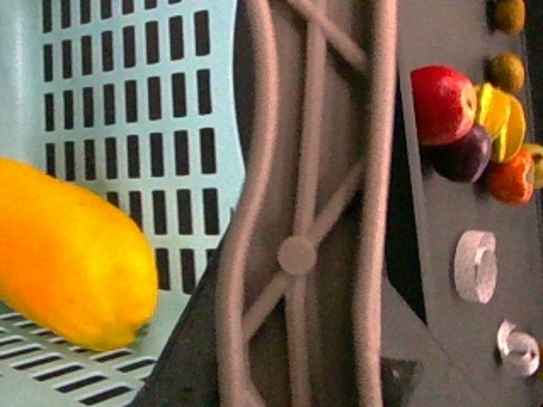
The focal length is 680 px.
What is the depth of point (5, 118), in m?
0.36
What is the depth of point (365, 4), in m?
0.08
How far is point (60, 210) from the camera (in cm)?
31.5
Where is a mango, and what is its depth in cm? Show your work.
Position in the image: (57, 252)
Endpoints: (22, 314), (91, 190)
Span in the image = √((91 - 22)² + (314 - 190)²) = 142 px
True span ≈ 6.5 cm
Distance = focal length × true span / span in the image = 680 × 6.5 / 142 = 31.1 cm
